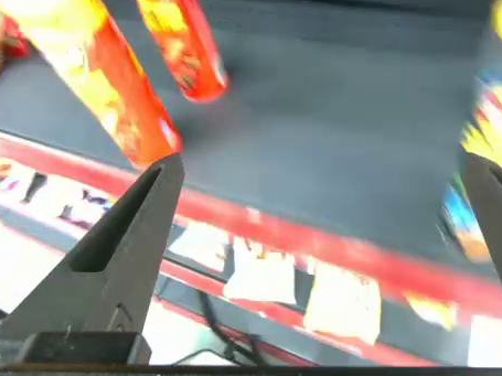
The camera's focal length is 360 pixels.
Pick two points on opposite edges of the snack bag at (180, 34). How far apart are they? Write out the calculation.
Real size ≈ 6.3 cm
Endpoints: (158, 44), (206, 23)
Size in pixels = √((206 - 158)² + (44 - 23)²) = 52 px
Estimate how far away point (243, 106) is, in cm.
48.2
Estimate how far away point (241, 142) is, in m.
0.445
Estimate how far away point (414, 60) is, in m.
0.476
